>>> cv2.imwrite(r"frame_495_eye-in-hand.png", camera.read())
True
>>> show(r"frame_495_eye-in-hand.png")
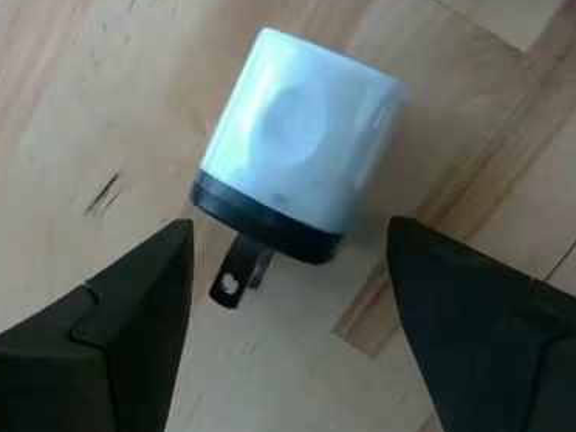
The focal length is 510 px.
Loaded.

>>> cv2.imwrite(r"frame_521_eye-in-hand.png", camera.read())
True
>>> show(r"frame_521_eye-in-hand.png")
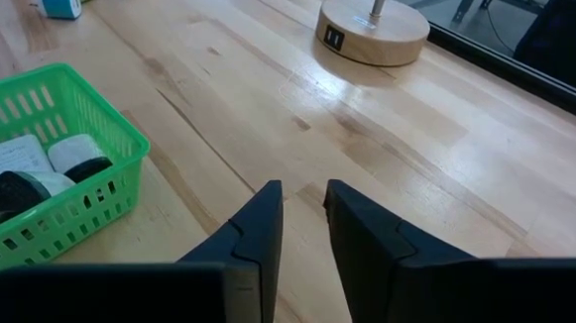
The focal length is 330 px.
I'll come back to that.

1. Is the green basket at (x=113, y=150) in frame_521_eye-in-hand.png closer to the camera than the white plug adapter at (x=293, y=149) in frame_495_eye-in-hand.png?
No.
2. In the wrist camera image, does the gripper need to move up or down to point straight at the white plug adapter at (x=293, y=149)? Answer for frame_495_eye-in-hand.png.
Up.
